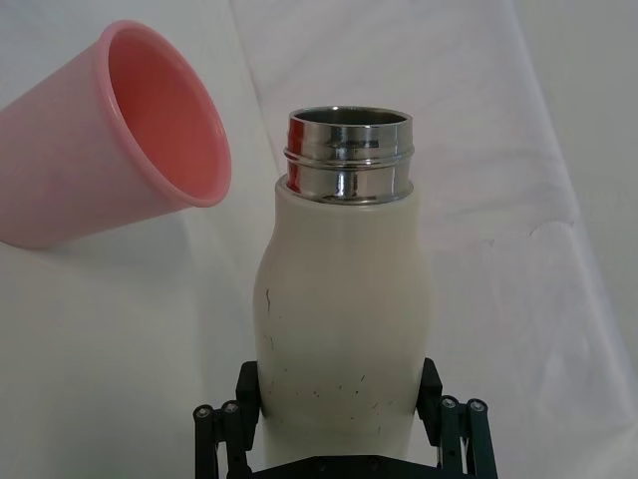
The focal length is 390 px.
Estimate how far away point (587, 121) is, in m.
0.434
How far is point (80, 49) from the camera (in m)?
0.224
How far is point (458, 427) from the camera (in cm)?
14.0
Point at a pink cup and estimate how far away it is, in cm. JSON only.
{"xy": [114, 144], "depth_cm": 11.4}
